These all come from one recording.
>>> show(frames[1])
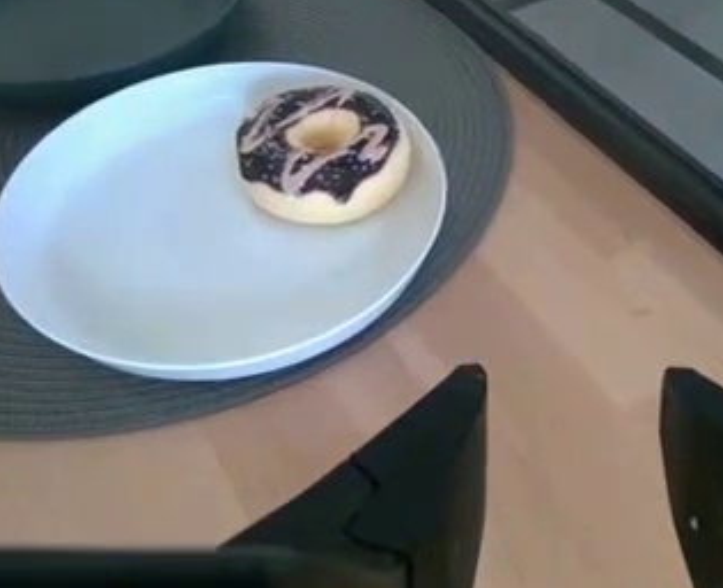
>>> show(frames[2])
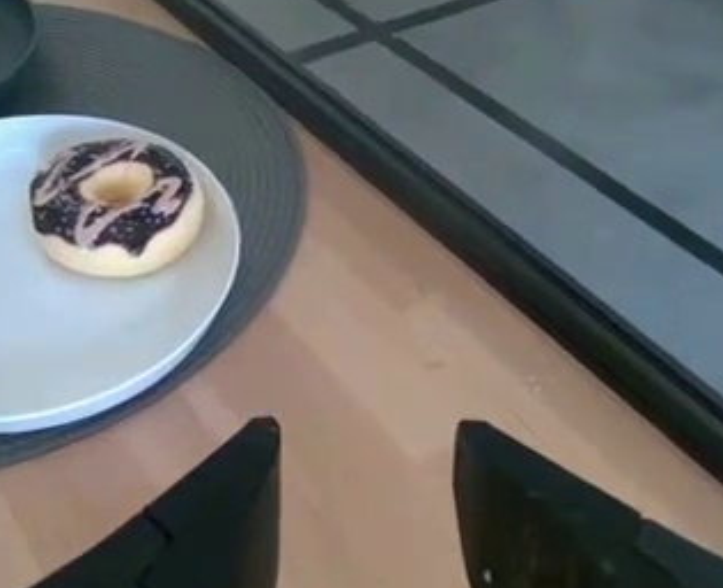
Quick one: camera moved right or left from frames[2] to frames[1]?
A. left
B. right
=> A
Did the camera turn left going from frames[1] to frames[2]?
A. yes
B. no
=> B
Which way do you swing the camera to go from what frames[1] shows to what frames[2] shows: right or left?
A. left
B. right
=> B
